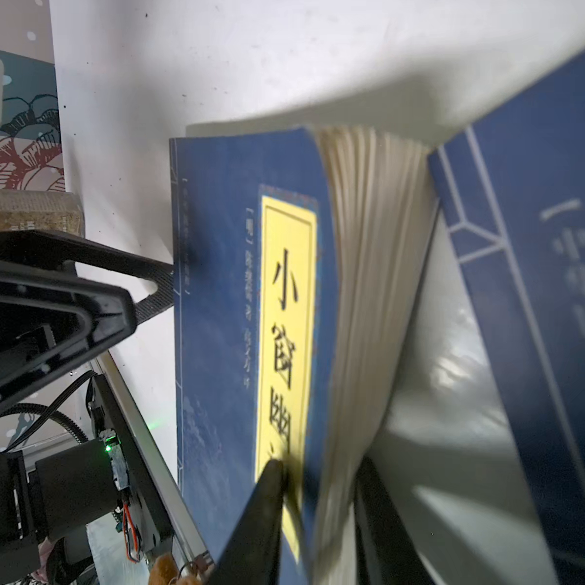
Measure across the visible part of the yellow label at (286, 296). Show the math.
True size ~ 6.8 cm
Edges: (283, 461), (289, 202)
Size in pixels = sqrt((289 - 283)**2 + (461 - 202)**2) = 259 px
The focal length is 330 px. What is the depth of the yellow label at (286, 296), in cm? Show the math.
Depth = focal length * true size / size in pixels = 330 * 6.8 / 259 = 8.7 cm
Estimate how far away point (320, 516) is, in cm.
8.4
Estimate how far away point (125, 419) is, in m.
0.29
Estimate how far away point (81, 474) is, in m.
0.28
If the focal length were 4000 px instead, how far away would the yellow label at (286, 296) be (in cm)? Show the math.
Depth = focal length * true size / size in pixels = 4000 * 6.8 / 259 = 105.0 cm
